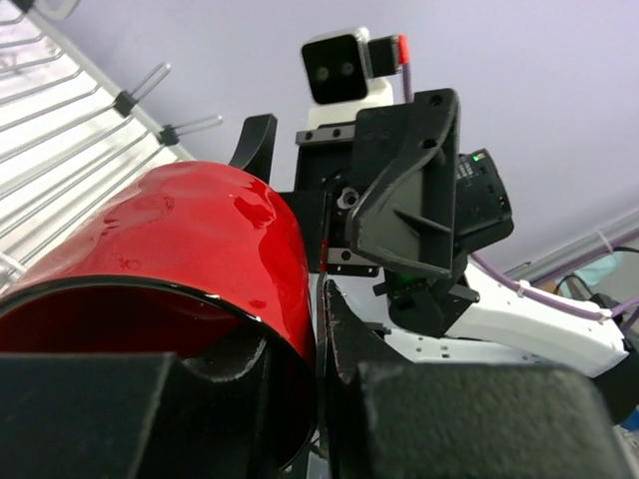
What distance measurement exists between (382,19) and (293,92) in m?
0.157

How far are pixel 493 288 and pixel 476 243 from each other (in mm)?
87

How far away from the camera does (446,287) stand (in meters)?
0.324

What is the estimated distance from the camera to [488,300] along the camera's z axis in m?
0.344

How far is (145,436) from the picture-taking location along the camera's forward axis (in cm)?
3.1

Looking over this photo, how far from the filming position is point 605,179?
0.617 meters

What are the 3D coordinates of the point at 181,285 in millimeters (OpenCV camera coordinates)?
(-31, 9, 84)

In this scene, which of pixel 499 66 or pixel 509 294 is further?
pixel 499 66

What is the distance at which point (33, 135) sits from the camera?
411mm

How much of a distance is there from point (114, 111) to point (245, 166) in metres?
0.411

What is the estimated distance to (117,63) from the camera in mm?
564

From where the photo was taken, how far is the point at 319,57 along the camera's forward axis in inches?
9.78

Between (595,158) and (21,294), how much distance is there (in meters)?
0.724

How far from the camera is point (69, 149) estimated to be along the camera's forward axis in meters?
0.437

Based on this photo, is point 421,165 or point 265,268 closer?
point 265,268

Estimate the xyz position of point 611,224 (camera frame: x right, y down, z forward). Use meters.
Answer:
(0.487, -0.032, 0.655)

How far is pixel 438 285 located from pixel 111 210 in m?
0.263

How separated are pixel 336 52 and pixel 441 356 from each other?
1.097ft

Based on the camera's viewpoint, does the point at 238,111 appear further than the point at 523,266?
No

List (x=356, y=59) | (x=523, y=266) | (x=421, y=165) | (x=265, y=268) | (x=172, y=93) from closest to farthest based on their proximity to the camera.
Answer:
(x=265, y=268)
(x=421, y=165)
(x=356, y=59)
(x=172, y=93)
(x=523, y=266)

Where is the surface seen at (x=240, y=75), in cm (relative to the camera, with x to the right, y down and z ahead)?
(-12.5, -24.3, 56.4)

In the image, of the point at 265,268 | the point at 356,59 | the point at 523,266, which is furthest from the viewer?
the point at 523,266

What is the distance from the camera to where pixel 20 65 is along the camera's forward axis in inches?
17.18
